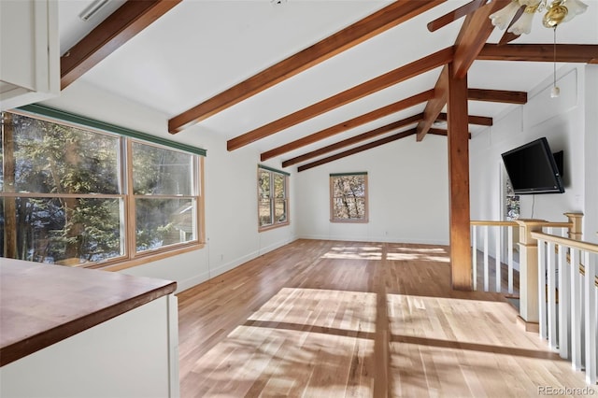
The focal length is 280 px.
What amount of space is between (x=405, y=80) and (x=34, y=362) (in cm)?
430

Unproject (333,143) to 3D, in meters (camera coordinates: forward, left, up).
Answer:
(6.90, -0.85, 1.39)

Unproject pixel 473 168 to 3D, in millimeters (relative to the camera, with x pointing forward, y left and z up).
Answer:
(6594, -4165, 726)

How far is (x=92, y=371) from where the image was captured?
703 millimetres

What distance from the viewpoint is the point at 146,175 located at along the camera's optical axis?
3262mm

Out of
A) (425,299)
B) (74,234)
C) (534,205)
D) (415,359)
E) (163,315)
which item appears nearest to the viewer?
(163,315)

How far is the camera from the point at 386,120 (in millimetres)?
6051

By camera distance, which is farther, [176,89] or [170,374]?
[176,89]

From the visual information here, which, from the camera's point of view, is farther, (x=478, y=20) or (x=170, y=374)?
(x=478, y=20)

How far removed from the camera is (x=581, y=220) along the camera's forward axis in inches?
120

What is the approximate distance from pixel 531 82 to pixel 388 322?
3.99m

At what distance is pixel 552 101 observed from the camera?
3.64m

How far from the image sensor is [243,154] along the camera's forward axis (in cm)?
530

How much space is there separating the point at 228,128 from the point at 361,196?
4.63 meters

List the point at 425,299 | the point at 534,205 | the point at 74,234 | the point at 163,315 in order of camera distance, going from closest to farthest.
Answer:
the point at 163,315 < the point at 74,234 < the point at 425,299 < the point at 534,205

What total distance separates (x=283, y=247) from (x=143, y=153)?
434 centimetres

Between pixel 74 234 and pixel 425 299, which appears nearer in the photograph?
pixel 74 234

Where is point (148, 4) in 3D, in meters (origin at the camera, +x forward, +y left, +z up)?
(1.71, 0.93, 1.20)

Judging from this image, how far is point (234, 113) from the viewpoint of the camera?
12.7 feet

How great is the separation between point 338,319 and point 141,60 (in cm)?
296

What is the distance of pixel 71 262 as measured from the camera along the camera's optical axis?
247cm

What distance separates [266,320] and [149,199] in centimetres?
197

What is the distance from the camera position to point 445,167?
7.13 m
